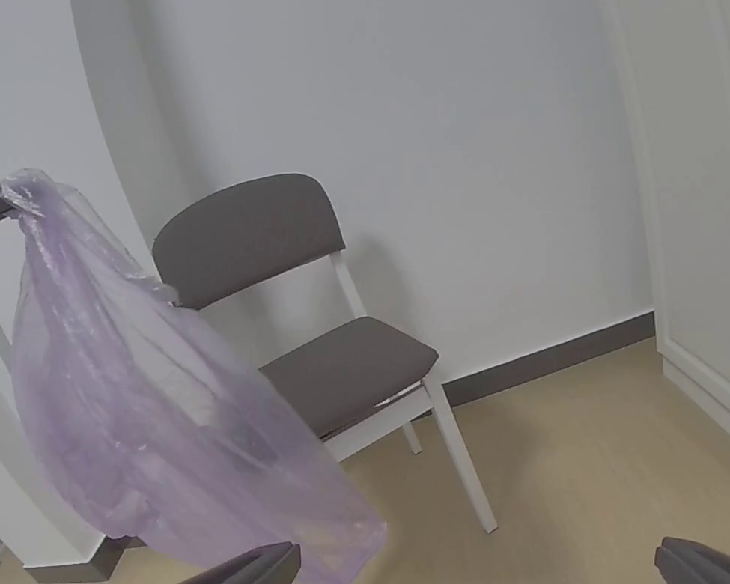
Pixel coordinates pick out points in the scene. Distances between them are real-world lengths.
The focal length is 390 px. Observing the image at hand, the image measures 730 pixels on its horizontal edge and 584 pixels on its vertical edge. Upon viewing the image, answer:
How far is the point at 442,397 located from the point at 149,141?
36.51 inches

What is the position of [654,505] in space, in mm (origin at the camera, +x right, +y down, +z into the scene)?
(542, 408, 532)

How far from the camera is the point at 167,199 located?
37.61 inches

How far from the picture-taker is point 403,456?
104.3cm

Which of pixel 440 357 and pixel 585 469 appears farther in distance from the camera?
pixel 440 357

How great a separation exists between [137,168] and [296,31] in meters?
0.500

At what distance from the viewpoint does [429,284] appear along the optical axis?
1.072m

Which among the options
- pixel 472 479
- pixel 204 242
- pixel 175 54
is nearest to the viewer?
pixel 472 479

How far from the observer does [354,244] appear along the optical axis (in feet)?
3.489

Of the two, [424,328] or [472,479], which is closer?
[472,479]

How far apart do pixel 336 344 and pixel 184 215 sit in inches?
16.42

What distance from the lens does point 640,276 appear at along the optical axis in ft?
3.243

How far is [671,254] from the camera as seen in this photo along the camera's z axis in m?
0.669

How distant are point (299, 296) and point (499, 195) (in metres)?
0.611

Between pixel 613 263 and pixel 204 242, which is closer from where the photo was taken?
pixel 204 242

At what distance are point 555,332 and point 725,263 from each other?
60.6 cm

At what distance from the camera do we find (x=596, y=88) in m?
0.874

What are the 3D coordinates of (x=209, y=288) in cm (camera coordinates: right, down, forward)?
(-32.5, -1.2, 82.0)

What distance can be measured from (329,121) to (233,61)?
309 millimetres

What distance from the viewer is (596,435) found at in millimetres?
781

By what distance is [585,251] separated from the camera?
3.261ft

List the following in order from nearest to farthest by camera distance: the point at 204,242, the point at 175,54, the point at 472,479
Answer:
the point at 472,479
the point at 204,242
the point at 175,54

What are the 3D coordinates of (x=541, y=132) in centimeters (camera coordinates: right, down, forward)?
(44.0, -43.5, 92.9)
